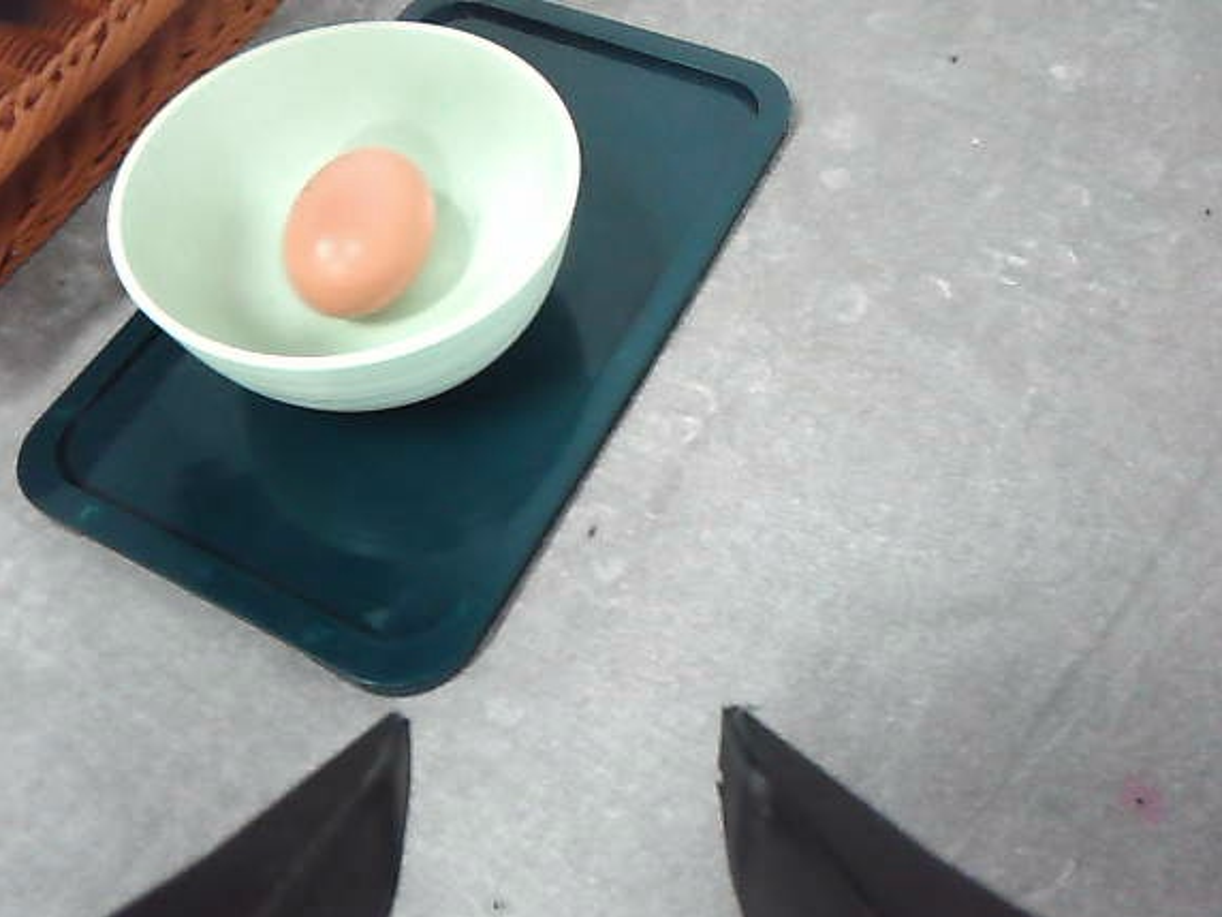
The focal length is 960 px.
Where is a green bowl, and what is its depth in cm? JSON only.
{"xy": [212, 176], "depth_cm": 29.5}
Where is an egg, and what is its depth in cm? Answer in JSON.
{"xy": [359, 225], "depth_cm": 28.9}
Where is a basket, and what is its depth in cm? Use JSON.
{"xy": [56, 95], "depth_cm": 29.9}
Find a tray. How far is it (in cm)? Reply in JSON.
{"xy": [374, 539], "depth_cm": 28.7}
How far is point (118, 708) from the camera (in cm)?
27.1
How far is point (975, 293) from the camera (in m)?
0.319
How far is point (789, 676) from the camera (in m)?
0.265
